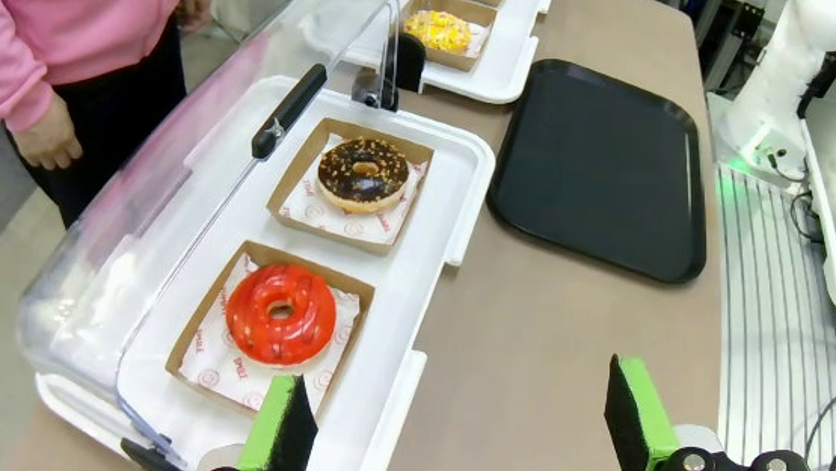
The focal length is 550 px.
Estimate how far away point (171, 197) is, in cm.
33.1
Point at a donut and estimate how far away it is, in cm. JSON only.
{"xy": [281, 311], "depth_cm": 44.8}
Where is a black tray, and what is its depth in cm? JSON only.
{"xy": [599, 169], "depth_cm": 65.3}
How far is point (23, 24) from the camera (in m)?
0.545
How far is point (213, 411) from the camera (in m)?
0.406
